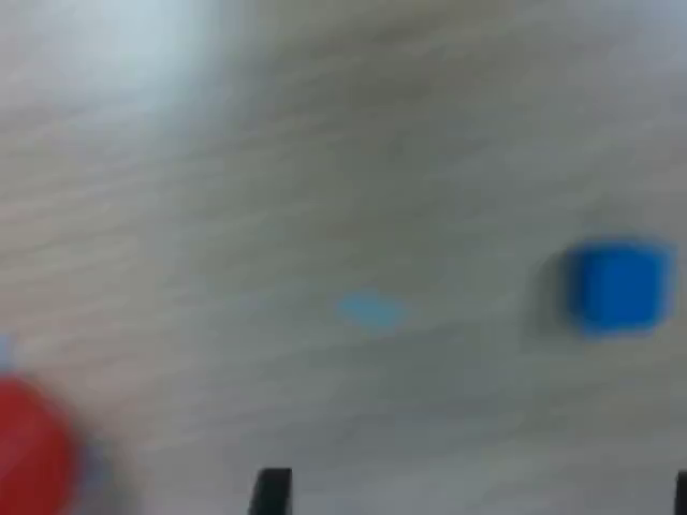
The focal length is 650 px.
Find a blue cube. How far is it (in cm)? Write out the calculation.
Location: (620, 278)
Endpoints: (569, 286), (669, 286)
Size in the image = 669 - 569 = 100 px
True size: about 3.5 cm
Distance = focal length * true size / size in the image = 650 * 3.5 / 100 = 22.8 cm
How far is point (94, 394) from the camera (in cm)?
26.8
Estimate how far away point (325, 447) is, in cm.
27.1
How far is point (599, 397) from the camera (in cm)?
26.5
